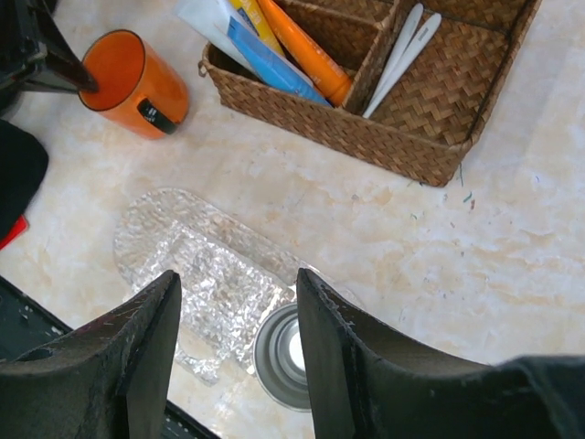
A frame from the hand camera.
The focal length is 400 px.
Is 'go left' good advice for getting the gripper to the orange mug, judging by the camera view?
Yes
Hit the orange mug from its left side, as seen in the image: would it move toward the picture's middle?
Yes
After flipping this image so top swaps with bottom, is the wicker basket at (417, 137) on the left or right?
Right
